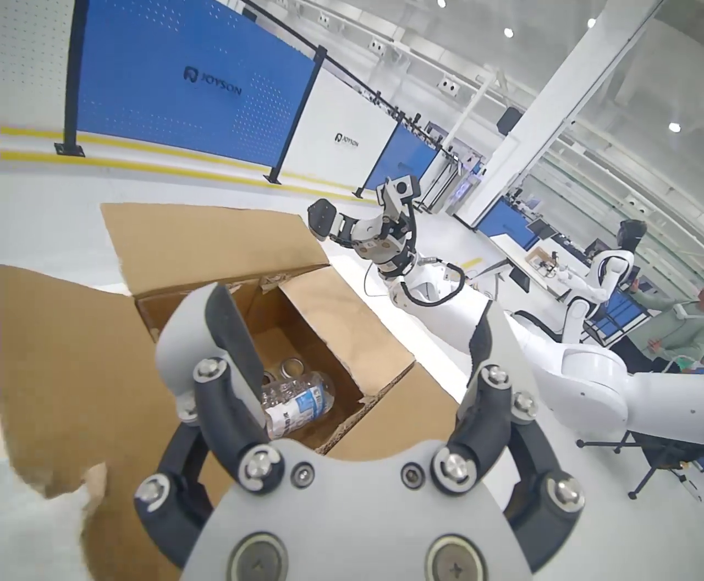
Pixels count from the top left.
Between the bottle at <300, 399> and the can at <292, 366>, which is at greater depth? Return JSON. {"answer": "can"}
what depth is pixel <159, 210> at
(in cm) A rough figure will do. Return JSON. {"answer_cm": 33}
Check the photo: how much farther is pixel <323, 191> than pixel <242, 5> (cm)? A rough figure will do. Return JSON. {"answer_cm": 161}
